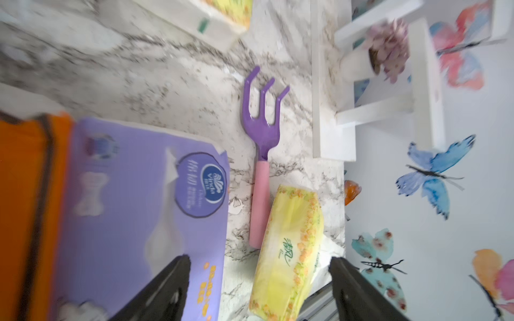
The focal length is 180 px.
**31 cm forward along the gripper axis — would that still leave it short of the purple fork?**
No.

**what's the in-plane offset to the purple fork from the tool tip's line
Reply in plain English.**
Shift 0.6 cm to the right and 1.0 cm up.

